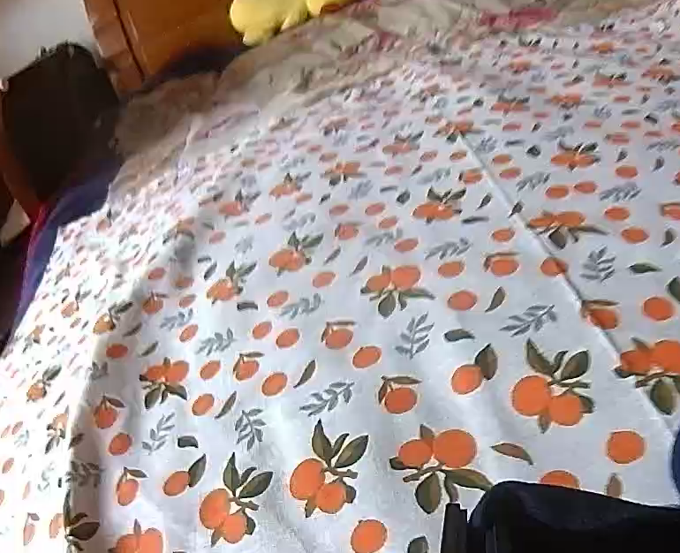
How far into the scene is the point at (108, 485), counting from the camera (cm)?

Approximately 36.2cm.

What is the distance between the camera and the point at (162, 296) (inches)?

Approximately 21.4in.

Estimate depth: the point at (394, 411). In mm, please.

Approximately 324mm.

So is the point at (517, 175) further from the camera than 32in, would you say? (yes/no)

No.

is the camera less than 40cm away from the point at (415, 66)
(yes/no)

No.

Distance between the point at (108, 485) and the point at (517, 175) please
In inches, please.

Approximately 17.3in.

